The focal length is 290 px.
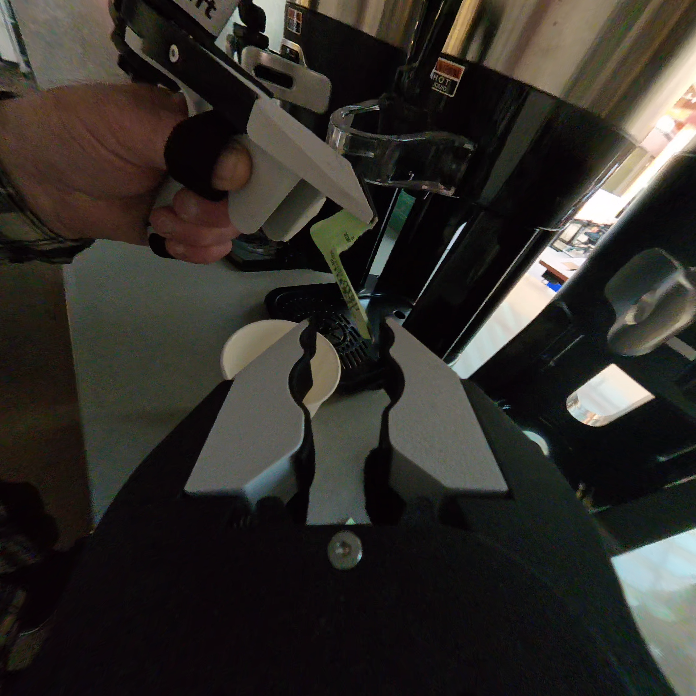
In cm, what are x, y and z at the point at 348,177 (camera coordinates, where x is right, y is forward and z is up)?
(0.0, 12.8, 7.5)

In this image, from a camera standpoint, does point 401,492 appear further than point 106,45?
No

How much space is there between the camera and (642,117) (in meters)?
0.225

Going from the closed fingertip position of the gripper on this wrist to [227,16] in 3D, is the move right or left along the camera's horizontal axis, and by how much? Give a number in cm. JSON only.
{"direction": "left", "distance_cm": 7.0}

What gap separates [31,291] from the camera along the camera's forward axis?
1.548 m

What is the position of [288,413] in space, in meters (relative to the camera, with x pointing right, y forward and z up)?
(-0.017, 0.080, -0.018)

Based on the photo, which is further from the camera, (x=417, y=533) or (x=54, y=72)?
(x=54, y=72)

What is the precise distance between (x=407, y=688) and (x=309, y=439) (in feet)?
0.167

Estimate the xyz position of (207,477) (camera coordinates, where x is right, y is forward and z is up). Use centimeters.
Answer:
(-3.1, 6.5, -2.9)

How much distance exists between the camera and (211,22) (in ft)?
0.551

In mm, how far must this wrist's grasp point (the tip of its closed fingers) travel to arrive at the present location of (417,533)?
112

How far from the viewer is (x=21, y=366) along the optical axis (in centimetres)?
128.3

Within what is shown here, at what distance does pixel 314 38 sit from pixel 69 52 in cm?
65.4

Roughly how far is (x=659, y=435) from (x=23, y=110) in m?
0.521

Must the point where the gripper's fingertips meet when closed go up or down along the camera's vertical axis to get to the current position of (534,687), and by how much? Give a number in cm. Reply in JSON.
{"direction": "down", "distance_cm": 5.8}

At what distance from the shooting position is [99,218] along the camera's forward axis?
0.178 metres

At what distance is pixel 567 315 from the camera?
27.2 centimetres

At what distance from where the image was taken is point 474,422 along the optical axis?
7.8 centimetres

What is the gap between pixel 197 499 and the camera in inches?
2.38

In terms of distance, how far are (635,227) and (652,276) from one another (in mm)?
57

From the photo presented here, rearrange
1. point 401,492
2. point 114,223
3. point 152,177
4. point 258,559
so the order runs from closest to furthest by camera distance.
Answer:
1. point 258,559
2. point 401,492
3. point 152,177
4. point 114,223

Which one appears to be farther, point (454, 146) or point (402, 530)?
point (454, 146)

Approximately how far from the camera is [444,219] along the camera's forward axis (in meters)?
0.430

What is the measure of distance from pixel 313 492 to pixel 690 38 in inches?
17.10

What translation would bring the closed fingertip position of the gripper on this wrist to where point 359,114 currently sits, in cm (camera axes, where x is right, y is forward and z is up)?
(0.9, 9.1, 18.0)

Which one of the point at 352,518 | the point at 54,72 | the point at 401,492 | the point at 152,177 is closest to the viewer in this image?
the point at 401,492

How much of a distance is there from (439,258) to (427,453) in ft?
1.481
